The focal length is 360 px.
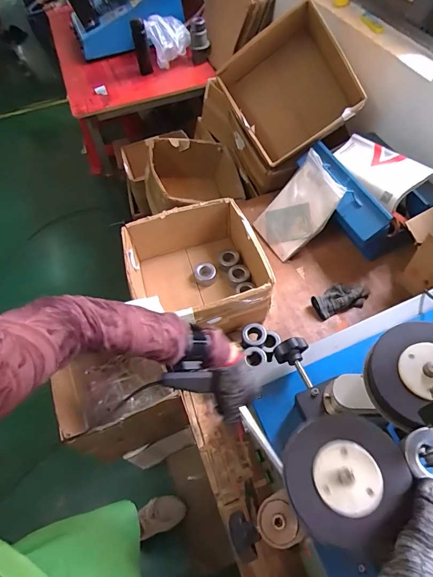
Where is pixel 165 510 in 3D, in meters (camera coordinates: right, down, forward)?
(-0.172, 0.747, 1.201)

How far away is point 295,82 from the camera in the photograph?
1153mm

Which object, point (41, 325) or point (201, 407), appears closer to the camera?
point (41, 325)

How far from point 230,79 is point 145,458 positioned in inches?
52.97

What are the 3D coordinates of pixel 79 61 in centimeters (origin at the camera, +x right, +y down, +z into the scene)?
(-68.3, -113.8, 178.6)

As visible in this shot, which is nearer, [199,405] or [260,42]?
[199,405]

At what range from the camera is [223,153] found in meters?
1.447

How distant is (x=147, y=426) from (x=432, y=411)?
0.797 m

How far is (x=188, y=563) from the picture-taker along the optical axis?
1203mm

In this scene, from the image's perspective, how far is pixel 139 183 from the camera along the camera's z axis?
1.521m

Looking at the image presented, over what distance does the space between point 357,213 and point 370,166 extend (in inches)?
6.24

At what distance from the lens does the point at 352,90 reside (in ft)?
3.544

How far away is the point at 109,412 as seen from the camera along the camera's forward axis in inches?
42.63

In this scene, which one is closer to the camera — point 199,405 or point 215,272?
point 199,405

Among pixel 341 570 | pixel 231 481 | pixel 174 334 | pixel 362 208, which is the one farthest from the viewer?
pixel 362 208

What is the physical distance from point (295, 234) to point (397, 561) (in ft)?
2.722

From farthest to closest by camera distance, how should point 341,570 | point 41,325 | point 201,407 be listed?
point 201,407 → point 341,570 → point 41,325

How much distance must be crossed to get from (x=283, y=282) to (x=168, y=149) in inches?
29.22

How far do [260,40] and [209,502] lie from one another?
1.508 metres

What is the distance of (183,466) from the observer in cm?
134.9

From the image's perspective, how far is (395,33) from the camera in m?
1.045

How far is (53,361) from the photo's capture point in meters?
0.360

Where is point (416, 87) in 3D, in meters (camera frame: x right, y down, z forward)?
(0.583, -0.587, 1.044)
